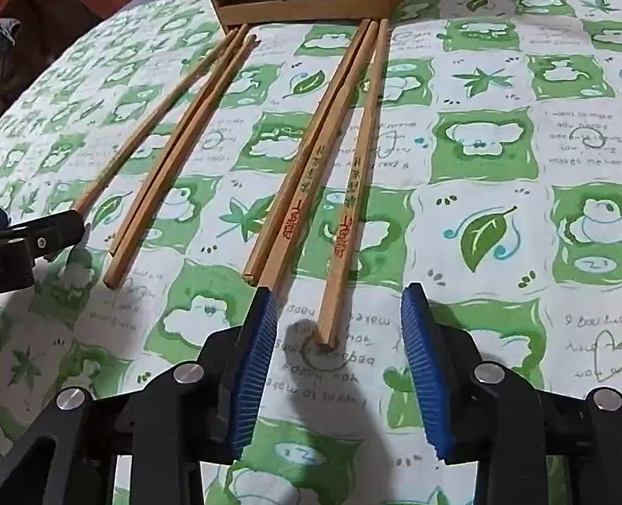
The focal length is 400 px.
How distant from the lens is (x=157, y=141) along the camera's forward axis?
22.2 cm

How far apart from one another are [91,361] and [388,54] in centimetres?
21.9

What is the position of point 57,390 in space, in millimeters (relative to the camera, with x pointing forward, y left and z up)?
(145, 111, -64)

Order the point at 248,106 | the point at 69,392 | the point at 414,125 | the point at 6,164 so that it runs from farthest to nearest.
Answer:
the point at 6,164 > the point at 248,106 > the point at 414,125 > the point at 69,392

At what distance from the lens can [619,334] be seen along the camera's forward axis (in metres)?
0.10

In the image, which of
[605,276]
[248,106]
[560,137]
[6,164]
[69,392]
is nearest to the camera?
[69,392]

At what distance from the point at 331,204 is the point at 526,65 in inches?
5.01

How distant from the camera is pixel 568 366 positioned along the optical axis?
0.10 meters

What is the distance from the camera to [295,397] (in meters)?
0.12

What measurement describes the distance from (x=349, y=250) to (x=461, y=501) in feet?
0.30

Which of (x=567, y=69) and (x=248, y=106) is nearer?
(x=567, y=69)

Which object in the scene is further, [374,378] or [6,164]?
[6,164]

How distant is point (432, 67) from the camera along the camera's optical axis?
0.19 m

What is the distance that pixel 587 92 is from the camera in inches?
5.77

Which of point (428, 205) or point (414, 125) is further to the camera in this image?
point (414, 125)

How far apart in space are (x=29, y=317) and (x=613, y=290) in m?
0.26

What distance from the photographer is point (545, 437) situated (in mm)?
64

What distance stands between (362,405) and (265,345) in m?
0.04

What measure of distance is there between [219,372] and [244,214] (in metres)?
0.10

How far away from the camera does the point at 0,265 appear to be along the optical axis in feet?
0.46

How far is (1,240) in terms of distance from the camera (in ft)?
0.47

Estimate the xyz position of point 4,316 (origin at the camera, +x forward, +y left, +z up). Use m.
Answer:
(0.178, 0.173, -0.043)

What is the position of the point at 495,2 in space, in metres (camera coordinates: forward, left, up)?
(0.211, -0.123, 0.164)
